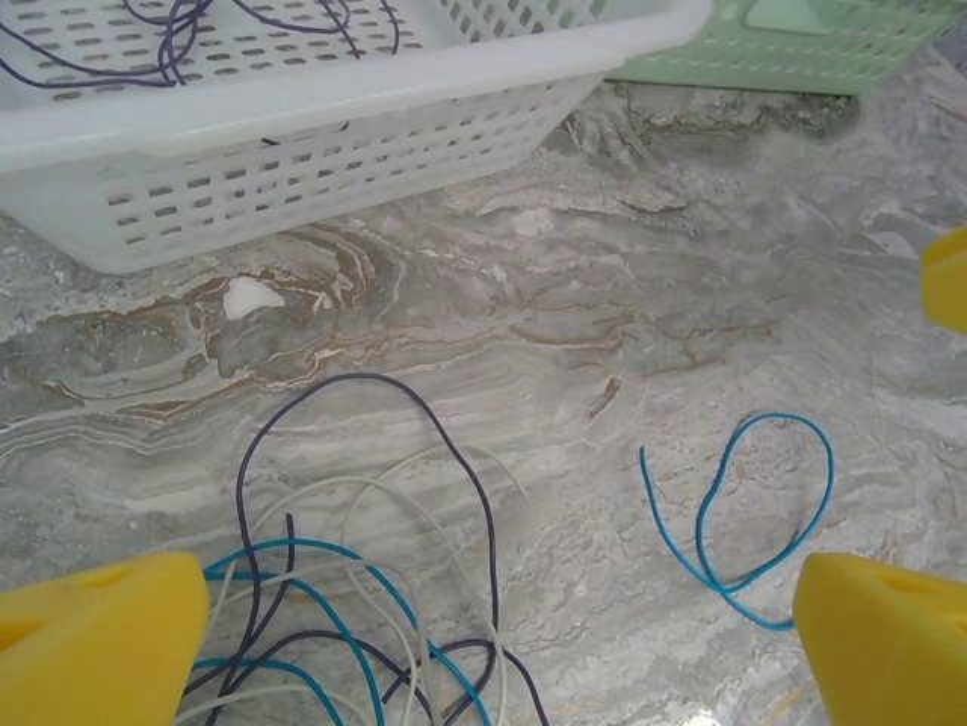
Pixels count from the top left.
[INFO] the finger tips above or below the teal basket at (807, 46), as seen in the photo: Below.
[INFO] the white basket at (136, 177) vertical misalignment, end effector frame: Up 5cm.
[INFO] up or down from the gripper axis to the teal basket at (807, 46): Up.
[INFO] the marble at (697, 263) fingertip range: 25cm.
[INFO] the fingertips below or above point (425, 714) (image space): Above.
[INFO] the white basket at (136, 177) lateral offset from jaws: Left 10cm.
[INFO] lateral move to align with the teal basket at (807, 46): Right 18cm.
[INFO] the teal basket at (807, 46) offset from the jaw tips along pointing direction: 33cm.
